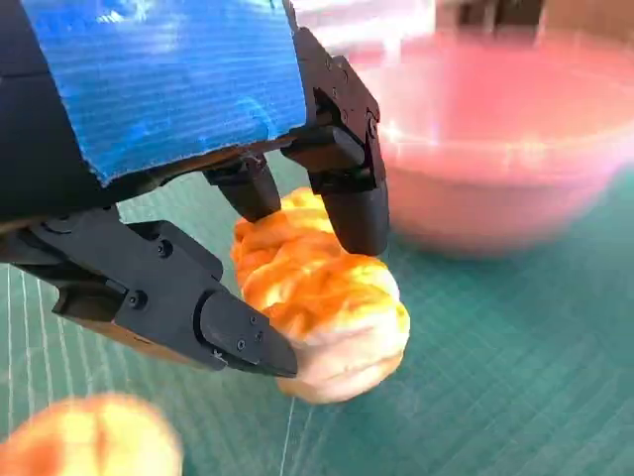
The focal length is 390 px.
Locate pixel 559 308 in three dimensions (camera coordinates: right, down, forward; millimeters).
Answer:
(150, 42, 237)

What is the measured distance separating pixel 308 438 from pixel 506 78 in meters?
0.298

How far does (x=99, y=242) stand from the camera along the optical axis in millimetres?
71

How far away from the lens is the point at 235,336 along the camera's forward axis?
0.097 meters

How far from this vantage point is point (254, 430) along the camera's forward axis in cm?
19.3

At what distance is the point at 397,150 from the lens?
0.647 ft

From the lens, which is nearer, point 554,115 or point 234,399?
point 234,399

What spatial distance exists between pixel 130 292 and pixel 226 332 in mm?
27

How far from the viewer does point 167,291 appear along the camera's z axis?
8.3 centimetres

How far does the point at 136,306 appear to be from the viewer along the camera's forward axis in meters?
0.077

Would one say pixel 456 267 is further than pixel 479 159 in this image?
Yes

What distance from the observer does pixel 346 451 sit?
0.182 metres

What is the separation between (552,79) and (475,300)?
0.179 meters

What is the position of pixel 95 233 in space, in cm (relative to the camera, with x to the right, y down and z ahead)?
(-4.0, -0.1, 7.0)

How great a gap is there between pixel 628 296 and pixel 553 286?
43mm

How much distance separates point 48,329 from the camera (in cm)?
25.3

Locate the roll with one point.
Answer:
[328, 306]
